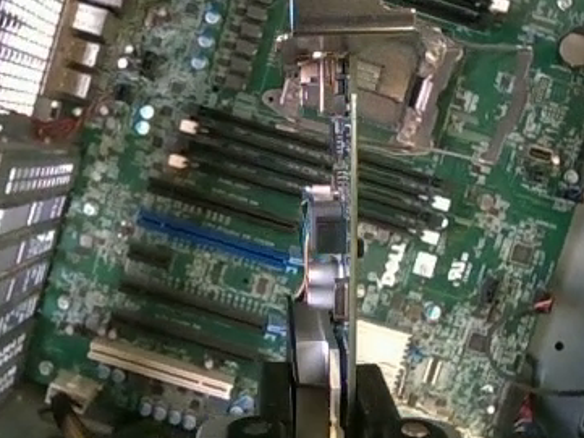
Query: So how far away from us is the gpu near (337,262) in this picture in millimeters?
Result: 145
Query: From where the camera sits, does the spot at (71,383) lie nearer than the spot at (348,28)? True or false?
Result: False.
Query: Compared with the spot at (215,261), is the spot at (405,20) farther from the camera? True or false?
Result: False.
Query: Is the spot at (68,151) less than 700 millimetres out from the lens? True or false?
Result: True.
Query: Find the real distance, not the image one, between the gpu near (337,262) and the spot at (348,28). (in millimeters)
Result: 52
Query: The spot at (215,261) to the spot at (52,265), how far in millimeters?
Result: 98
